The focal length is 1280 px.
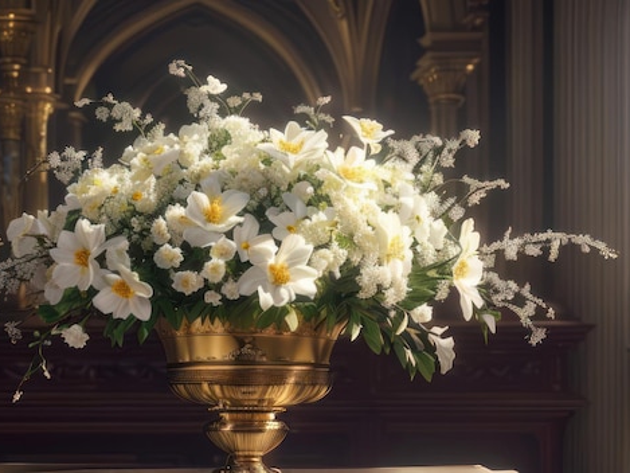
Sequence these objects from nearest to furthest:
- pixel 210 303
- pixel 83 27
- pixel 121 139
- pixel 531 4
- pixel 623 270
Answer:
1. pixel 210 303
2. pixel 623 270
3. pixel 531 4
4. pixel 83 27
5. pixel 121 139

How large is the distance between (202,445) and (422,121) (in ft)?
21.2

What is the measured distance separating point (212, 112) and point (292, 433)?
3.76 m

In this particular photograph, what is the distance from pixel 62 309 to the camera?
2324 mm

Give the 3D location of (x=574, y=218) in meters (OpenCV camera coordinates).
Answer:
(1.30, -0.09, 6.46)

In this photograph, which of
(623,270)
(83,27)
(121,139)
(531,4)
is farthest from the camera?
(121,139)

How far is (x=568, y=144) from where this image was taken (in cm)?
648

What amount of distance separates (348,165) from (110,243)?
0.45 metres

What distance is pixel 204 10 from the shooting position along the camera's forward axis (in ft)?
55.4

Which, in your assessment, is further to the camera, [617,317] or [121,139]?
[121,139]

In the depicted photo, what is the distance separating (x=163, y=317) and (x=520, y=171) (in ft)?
17.2

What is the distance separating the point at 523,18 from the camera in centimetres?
735

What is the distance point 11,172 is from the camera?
9619 mm

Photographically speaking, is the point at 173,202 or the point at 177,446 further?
the point at 177,446

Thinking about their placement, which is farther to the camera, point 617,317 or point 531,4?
point 531,4

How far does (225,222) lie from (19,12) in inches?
278

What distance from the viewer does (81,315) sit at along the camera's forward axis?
2.40 metres

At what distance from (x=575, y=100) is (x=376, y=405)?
182 cm

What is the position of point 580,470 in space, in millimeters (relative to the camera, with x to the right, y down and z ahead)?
(1300, 1146, 6307)

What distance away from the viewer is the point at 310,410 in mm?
5963

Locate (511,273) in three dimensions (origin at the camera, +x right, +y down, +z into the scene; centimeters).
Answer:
(114, 22, 751)

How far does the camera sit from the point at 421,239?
2.33 meters

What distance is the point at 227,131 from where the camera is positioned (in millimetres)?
2410
